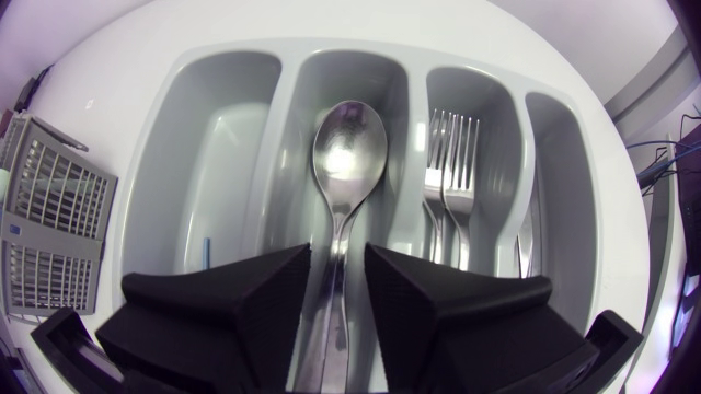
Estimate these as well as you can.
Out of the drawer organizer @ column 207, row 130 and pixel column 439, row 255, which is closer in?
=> Pixel column 439, row 255
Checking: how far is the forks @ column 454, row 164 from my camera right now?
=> 5.7 in
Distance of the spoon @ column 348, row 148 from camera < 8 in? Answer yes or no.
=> Yes
